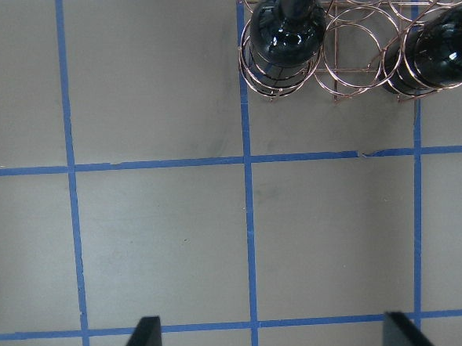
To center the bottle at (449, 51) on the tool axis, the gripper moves 17.9 centimetres to the right and 16.9 centimetres up.
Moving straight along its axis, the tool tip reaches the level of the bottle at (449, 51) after 19.1 centimetres.
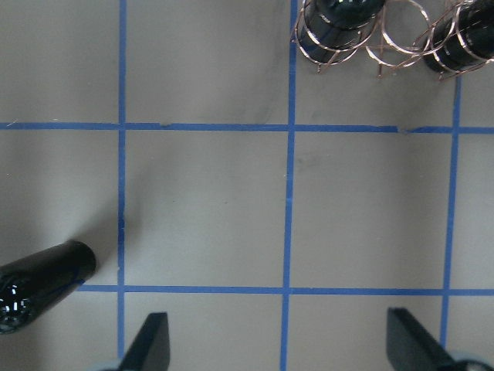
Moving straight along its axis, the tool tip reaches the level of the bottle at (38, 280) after 25.0 centimetres.
